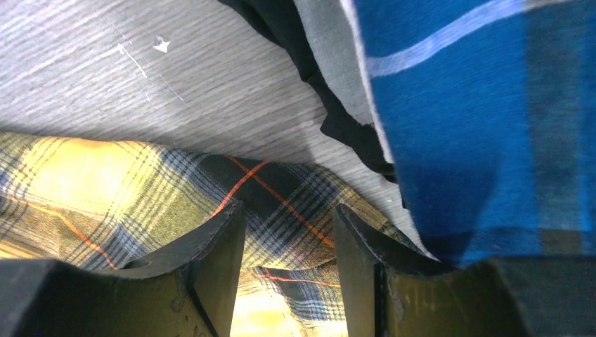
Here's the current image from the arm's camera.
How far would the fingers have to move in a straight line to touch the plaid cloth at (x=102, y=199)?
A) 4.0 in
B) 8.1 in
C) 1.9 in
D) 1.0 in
A
